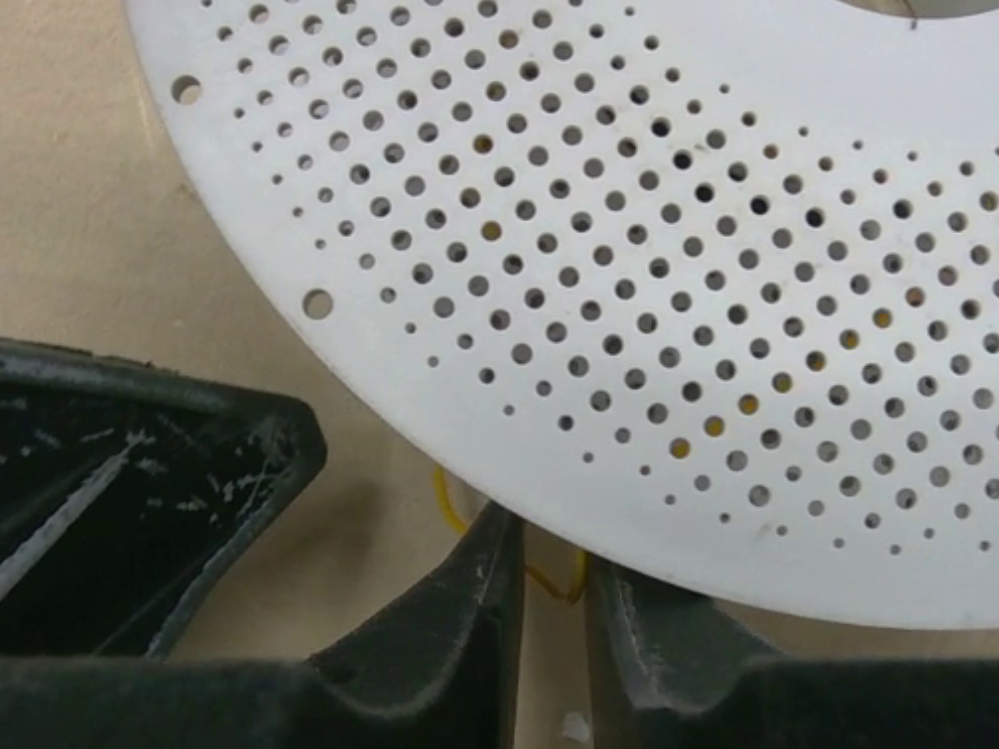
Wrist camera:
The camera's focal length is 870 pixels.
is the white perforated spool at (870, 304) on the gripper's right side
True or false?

True

